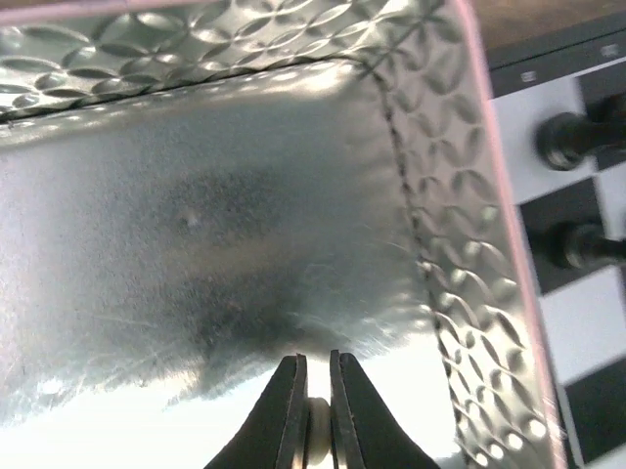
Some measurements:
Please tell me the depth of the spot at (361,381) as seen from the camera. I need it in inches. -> 3.0
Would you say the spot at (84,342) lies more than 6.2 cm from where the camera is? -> yes
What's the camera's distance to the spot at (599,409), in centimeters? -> 13.0
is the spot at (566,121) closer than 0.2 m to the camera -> yes
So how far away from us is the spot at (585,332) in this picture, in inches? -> 5.0
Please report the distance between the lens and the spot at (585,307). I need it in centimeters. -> 12.6
